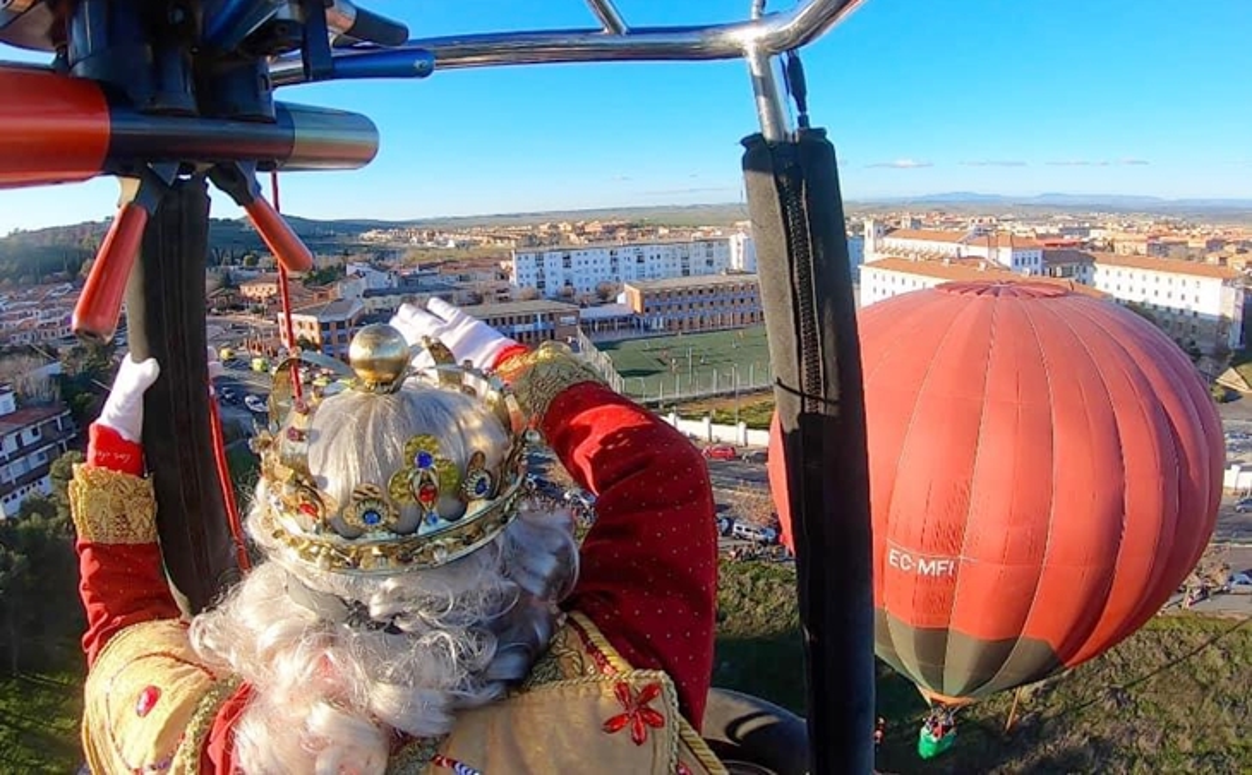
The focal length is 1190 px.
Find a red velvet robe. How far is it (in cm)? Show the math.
Pixel: (613, 578)
Edges: (83, 588), (716, 532)
Apparent span = sqrt((716 - 83)**2 + (588 - 532)**2) = 635 px
Real span ~ 59.3 cm
Depth = focal length * real span / apparent span = 1190 * 59.3 / 635 = 111.1 cm
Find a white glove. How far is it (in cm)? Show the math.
Pixel: (451, 333)
Edges: (395, 316), (503, 350)
Apparent span = sqrt((503 - 395)**2 + (350 - 316)**2) = 113 px
Real span ~ 13.4 cm
Depth = focal length * real span / apparent span = 1190 * 13.4 / 113 = 141.1 cm
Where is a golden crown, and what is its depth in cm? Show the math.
Pixel: (409, 486)
Edges: (261, 472), (525, 462)
Apparent span = sqrt((525 - 261)**2 + (472 - 462)**2) = 264 px
Real span ~ 22.3 cm
Depth = focal length * real span / apparent span = 1190 * 22.3 / 264 = 100.5 cm
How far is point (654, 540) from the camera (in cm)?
109.1
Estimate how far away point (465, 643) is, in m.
0.99
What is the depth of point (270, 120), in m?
1.09
